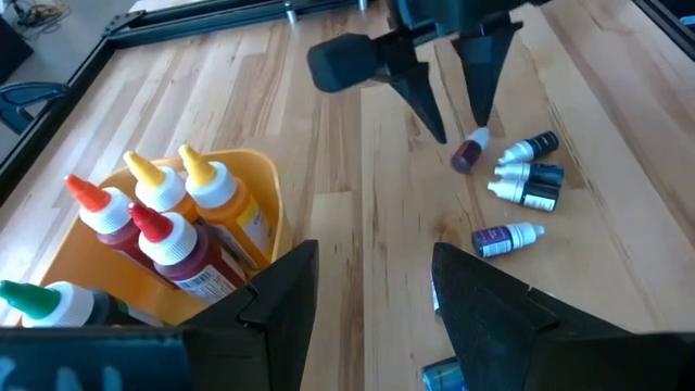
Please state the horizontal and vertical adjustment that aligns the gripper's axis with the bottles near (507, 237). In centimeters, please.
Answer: right: 9.9, down: 5.3
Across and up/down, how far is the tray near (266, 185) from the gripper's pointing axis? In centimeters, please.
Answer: left: 7.0, down: 2.2
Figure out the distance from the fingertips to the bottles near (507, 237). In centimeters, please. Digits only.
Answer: 16.7
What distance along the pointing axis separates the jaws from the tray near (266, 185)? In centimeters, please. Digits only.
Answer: 14.3
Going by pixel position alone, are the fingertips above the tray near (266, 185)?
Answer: no
